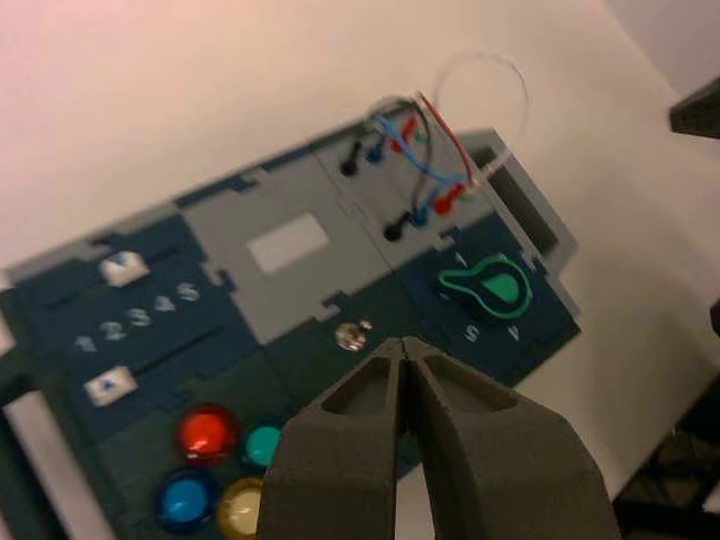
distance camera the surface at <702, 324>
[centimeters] 48.4 centimeters
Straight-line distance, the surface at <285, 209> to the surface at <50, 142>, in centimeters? 20.9 centimeters
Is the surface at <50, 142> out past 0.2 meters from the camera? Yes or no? yes
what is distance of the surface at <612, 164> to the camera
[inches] 20.7 inches
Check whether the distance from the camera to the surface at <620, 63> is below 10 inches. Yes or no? no
